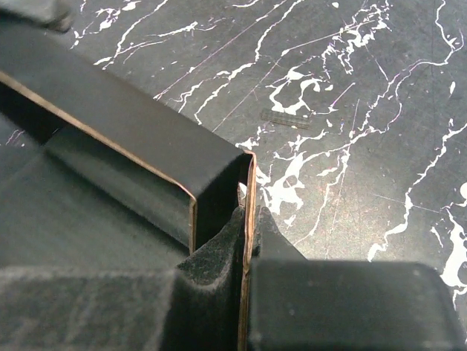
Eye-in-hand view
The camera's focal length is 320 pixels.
Is the paper box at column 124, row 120 less than 10 cm from the gripper's fingertips?
Yes
Along the approach direction, how far is the small flat scrap past the fingertips, in cm? Just the number.
7.0
How much lateral travel brings the tool tip in line with the small flat scrap, in cm?
right by 1.9
